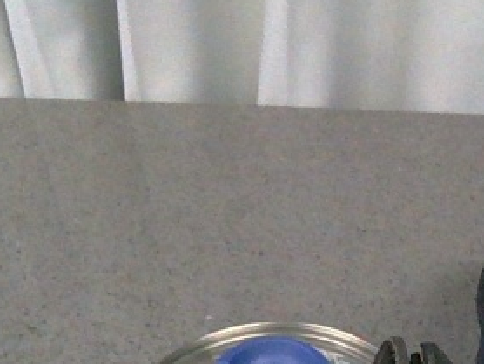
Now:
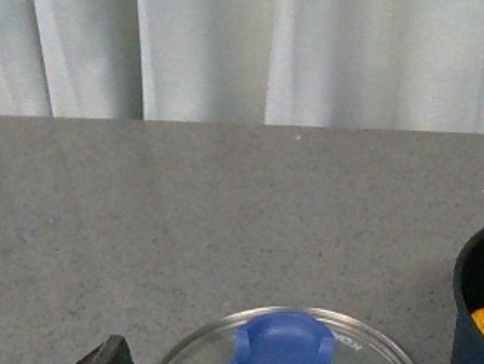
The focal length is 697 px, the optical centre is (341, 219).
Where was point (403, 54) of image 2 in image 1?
[411, 27]
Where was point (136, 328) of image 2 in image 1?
[104, 347]
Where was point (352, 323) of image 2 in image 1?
[355, 342]
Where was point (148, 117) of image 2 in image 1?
[129, 97]
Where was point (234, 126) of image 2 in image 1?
[224, 107]
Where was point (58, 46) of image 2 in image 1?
[25, 18]
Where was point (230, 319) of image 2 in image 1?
[213, 338]
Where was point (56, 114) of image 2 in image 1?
[27, 92]
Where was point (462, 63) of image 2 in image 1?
[477, 37]
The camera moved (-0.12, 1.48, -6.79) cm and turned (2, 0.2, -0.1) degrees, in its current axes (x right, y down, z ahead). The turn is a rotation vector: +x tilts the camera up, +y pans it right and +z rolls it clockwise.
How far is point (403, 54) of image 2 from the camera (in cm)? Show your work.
Match in image 1: (411, 27)
Lens distortion: small
Corrected for the turn = (411, 27) rotated by (-2, -0.2, 0.1) degrees = (408, 53)
Disparity in x = 408 - 403 = 5 px, too small to triangulate
Depth by eye ~ 69.7 cm
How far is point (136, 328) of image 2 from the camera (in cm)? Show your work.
Match in image 1: (104, 347)
Lens distortion: small
Corrected for the turn = (104, 347) rotated by (-2, -0.2, 0.1) degrees = (99, 372)
Disparity in y = 372 - 328 = 44 px
Pixels from centre = 372 - 219 = 153 px
Depth = (focal length * move down - pixels from centre * move ahead) / disparity = (697 * 1.48 - 153 * (-6.79)) / 44 = (1031.56 - (-1038.87)) / 44 = 2070.43 / 44 = 47.1 cm
